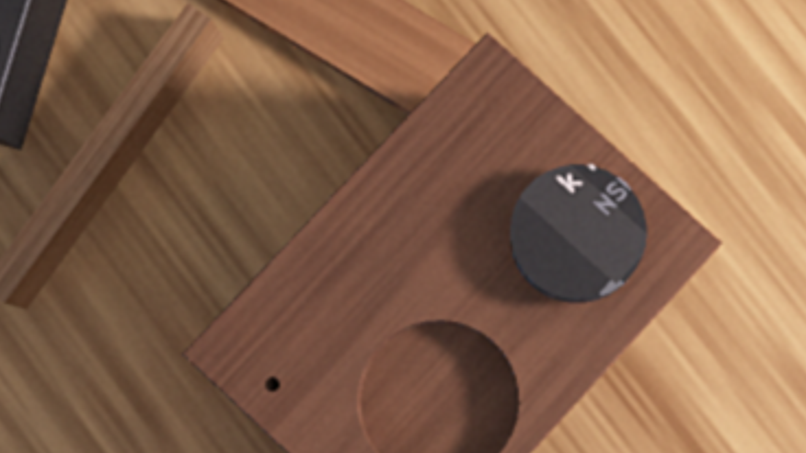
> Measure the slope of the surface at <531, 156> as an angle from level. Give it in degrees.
0 degrees
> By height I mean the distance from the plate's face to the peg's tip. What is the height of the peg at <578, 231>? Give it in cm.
0.9 cm
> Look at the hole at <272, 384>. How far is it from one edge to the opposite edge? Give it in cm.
0.4 cm
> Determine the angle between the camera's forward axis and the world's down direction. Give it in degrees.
11 degrees
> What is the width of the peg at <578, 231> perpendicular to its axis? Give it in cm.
3.5 cm
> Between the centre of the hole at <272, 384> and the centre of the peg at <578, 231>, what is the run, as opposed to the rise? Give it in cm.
8.7 cm
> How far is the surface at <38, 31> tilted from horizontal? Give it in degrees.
90 degrees
